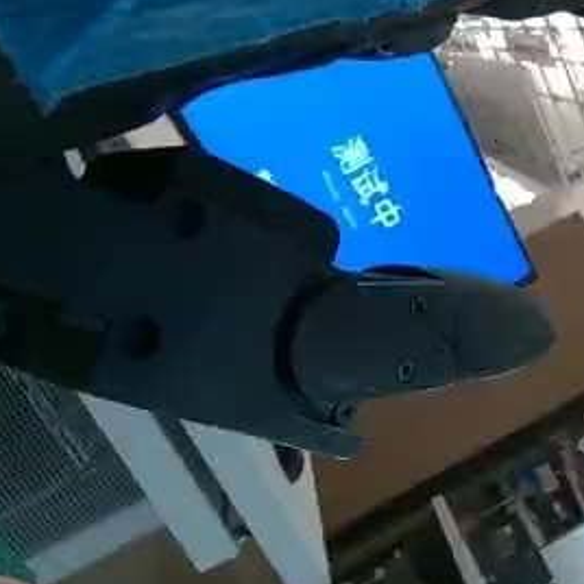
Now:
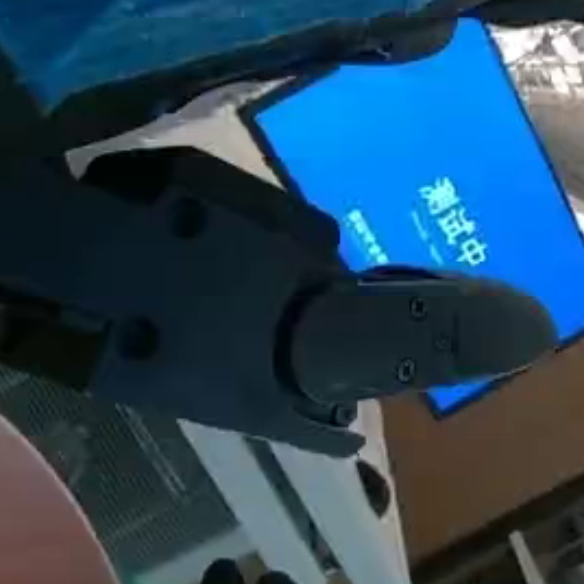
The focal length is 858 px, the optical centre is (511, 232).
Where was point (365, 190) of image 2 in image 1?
[277, 153]
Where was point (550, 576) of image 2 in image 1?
[472, 539]
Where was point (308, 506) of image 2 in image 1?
[218, 476]
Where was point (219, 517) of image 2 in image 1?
[124, 489]
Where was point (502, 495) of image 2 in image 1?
[426, 460]
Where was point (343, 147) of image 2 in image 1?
[249, 104]
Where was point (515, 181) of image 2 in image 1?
[430, 141]
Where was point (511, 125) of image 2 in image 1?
[425, 83]
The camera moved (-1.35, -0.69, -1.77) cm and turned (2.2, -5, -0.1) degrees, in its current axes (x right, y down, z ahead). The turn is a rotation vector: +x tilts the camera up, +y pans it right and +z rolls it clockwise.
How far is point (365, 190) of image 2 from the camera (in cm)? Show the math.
Match in image 1: (277, 153)
Lens distortion: small
Without the rotation = (277, 153) rotated by (-2.2, 5, 0.1) degrees = (356, 187)
Parallax in x = 356 − 365 = -9 px, too small to triangulate
Depth by eye ≈ 109.6 cm
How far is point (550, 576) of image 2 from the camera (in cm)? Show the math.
Match in image 1: (472, 539)
Lens distortion: small
Without the rotation = (472, 539) rotated by (-2.2, 5, 0.1) degrees = (546, 577)
Parallax in x = 546 − 550 = -4 px, too small to triangulate
Depth by eye ≈ 307.8 cm
